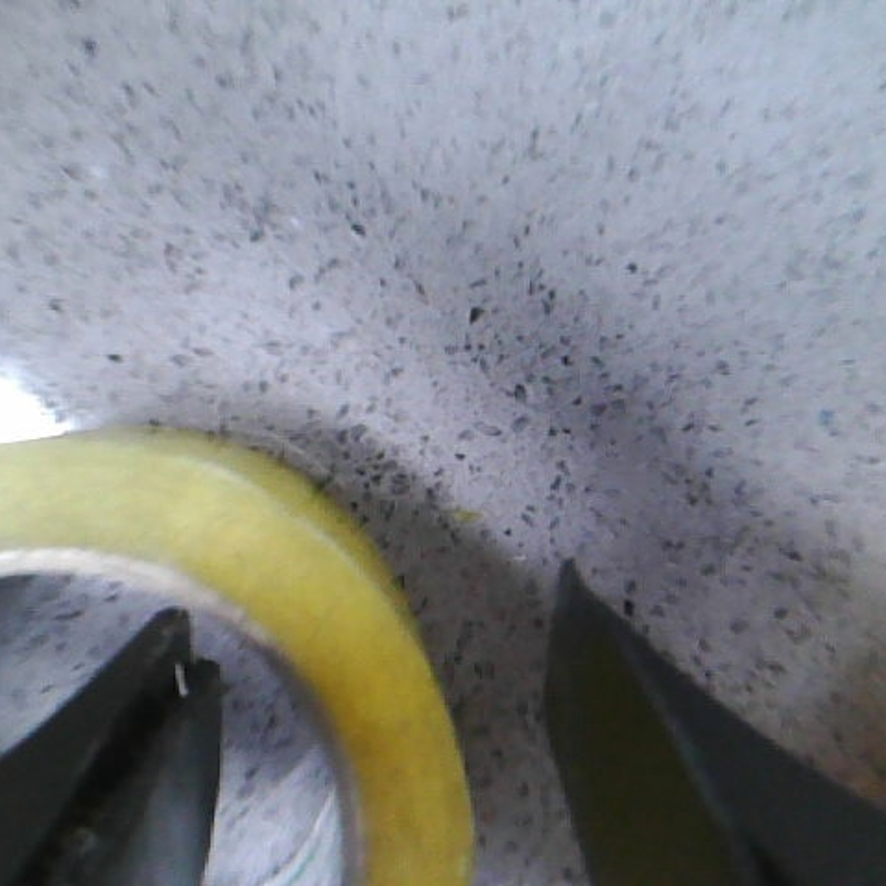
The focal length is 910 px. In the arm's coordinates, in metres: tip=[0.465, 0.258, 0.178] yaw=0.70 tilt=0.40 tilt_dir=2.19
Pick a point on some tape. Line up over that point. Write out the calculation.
Tape: at (174, 502)
Where the gripper would land: (382, 666)
Error right in the picture: about -0.026 m
Error up in the picture: about 0.022 m
Picture right, in the arm's axes = (cos(yaw), sin(yaw)) = (cos(0.70), sin(0.70)) = (0.765, 0.644)
Picture up, in the arm's axes = (-sin(yaw), cos(yaw)) = (-0.644, 0.765)
Move = error right * picture right + error up * picture up = -0.026 * (0.765, 0.644) + 0.022 * (-0.644, 0.765) = (-0.034, 0.000) m
New position = tip + move = (0.465, 0.258) + (-0.034, 0.000) = (0.431, 0.258) m
Distance to move = sqrt((-0.034)^2 + 0.000^2) = 0.034 m
Lined up before the move (within 0.02 m)? 0.034 >= 0.02, so no
